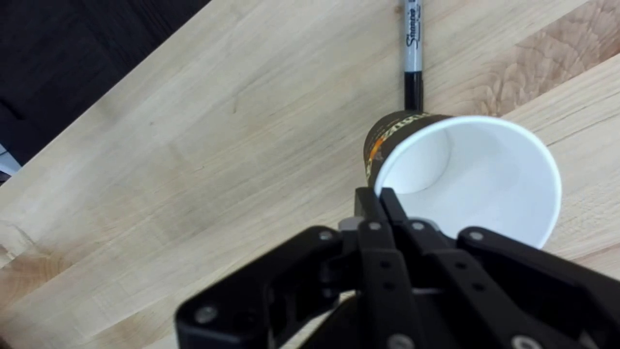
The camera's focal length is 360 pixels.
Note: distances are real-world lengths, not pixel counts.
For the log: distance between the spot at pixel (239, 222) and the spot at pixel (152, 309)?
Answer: about 6.5 in
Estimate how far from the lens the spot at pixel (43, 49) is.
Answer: about 49.8 in
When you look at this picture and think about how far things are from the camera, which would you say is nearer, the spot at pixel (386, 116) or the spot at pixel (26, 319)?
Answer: the spot at pixel (386, 116)
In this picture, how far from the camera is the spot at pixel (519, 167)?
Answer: about 7.0 in
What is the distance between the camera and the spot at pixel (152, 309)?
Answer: about 15.8 in
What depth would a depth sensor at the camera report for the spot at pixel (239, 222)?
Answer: about 13.4 in
